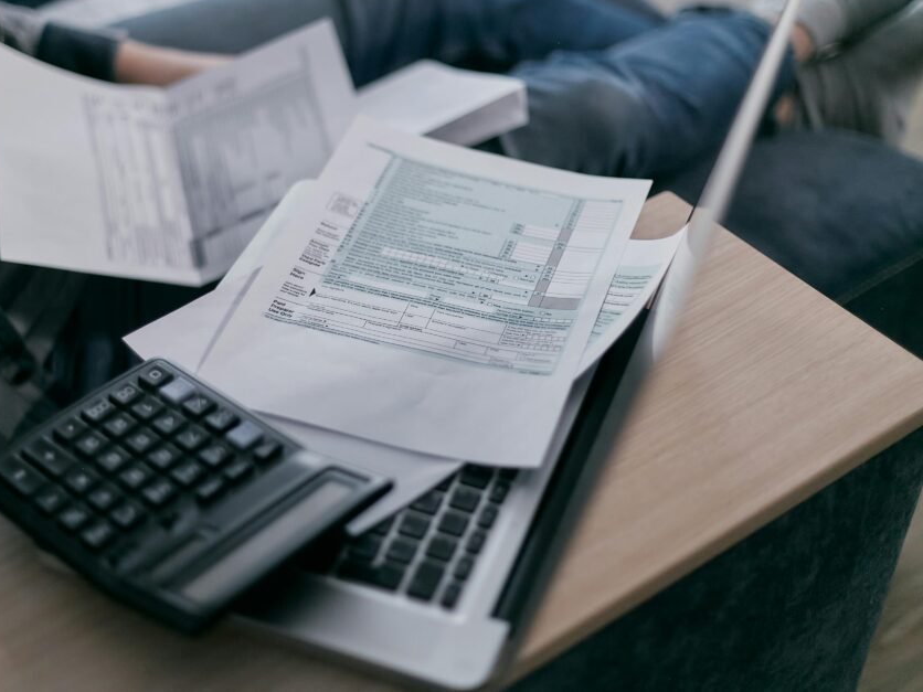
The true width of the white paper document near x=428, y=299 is 228 mm.
